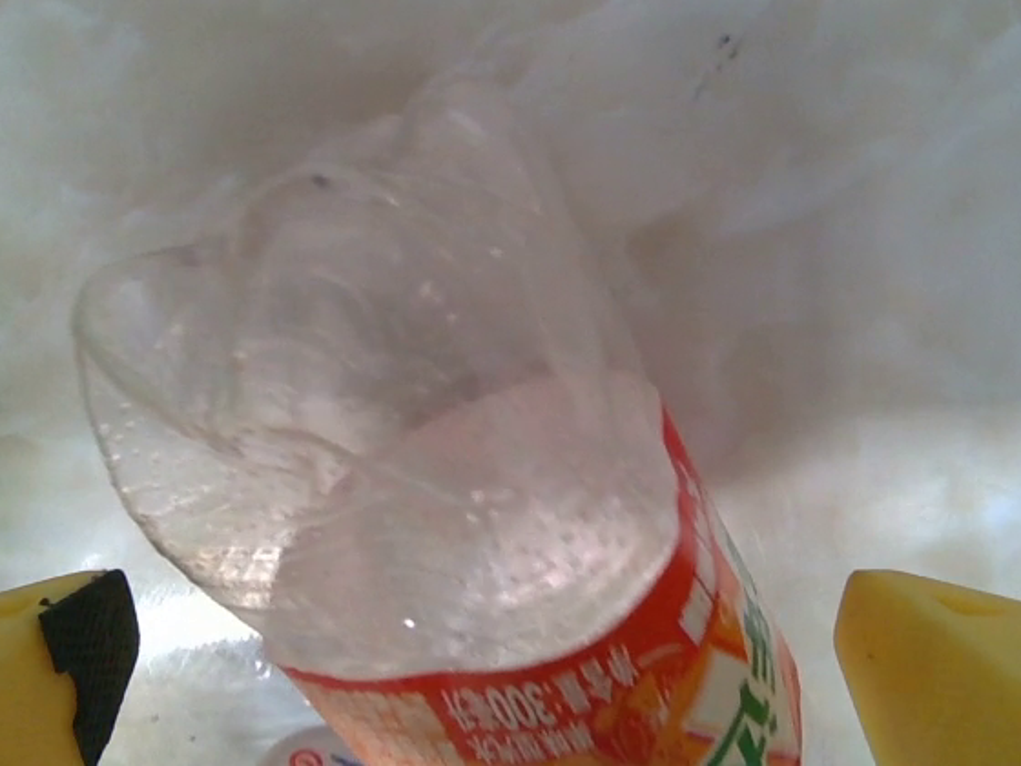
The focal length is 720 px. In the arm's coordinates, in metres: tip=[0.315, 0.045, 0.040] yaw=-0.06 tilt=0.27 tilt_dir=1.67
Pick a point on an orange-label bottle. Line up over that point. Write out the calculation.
Orange-label bottle: at (690, 683)
Going straight down, the gripper lands at: (486, 607)
Gap right in the image ~ 0.024 m
Gap up in the image ~ -0.004 m
Image right, in the arm's axes = (cos(yaw), sin(yaw)) = (cos(-0.06), sin(-0.06)) = (0.998, -0.060)
Image up, in the arm's axes = (-sin(yaw), cos(yaw)) = (0.060, 0.998)
Move = gap right * image right + gap up * image up = 0.024 * (0.998, -0.060) + (-0.004) * (0.060, 0.998) = (0.024, -0.005) m
Target = tip + move = (0.315, 0.045) + (0.024, -0.005) = (0.339, 0.040) m
Distance to move = sqrt(0.024**2 + (-0.005)**2) = 0.025 m
Already lined up (within 0.02 m)? 0.025 >= 0.02, so no
